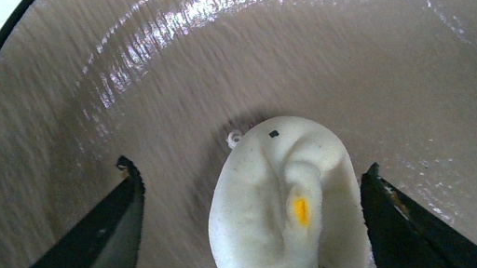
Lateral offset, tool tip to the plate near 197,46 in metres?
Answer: left: 0.015 m
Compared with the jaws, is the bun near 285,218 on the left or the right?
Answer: right
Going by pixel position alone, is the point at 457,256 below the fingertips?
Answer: yes
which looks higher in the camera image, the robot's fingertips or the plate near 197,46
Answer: the plate near 197,46
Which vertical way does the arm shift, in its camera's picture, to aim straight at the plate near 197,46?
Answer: up
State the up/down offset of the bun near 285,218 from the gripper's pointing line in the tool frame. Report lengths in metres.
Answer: down: 0.008 m
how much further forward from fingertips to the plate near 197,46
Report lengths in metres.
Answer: around 0.060 m
